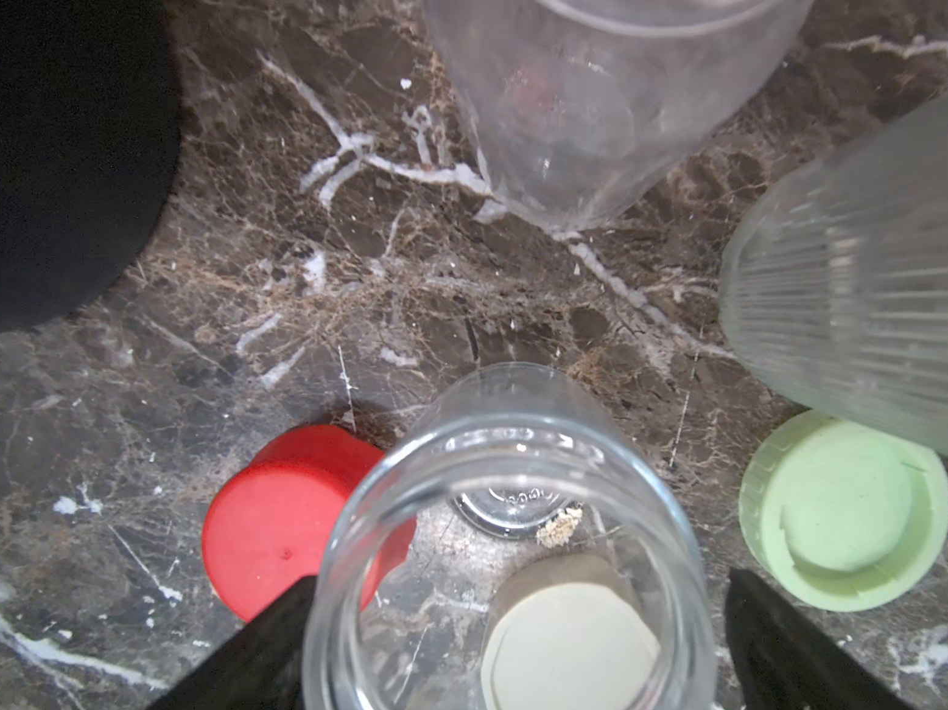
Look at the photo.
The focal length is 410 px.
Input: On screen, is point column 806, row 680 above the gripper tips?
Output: no
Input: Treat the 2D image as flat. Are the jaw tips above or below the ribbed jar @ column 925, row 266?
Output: below
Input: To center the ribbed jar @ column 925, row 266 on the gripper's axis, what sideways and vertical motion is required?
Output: 2.8 inches right, 2.7 inches up
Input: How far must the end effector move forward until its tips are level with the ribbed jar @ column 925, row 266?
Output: about 0.5 inches
